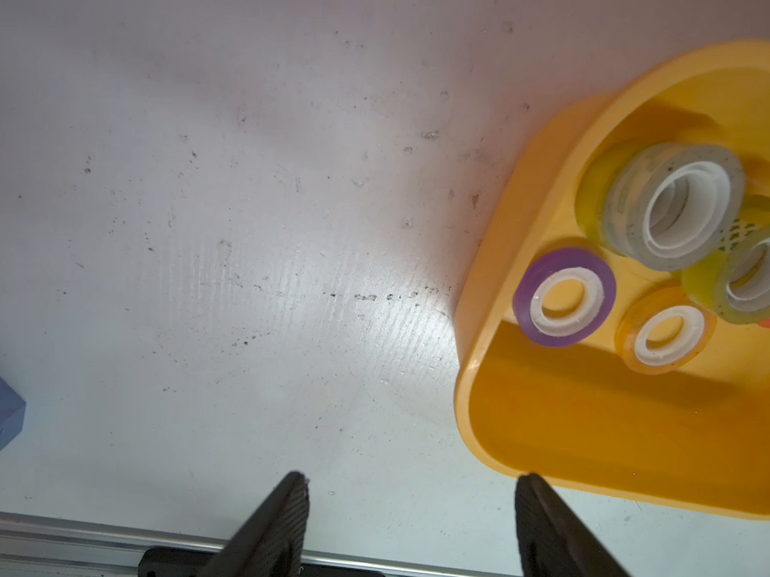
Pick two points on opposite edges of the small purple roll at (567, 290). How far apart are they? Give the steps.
Real size ≈ 5.3 cm
Edge pixels: (539, 344), (589, 252)
Size in pixels = √((589 − 539)² + (344 − 252)²) = 105 px
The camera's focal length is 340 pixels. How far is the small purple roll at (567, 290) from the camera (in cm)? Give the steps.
Depth = focal length × real size ÷ size in pixels = 340 × 5.3 ÷ 105 = 17.2 cm
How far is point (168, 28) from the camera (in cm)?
12.9
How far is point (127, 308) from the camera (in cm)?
17.7
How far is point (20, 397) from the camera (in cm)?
19.5
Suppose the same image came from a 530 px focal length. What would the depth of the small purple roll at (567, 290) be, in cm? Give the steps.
Depth = focal length × real size ÷ size in pixels = 530 × 5.3 ÷ 105 = 26.8 cm
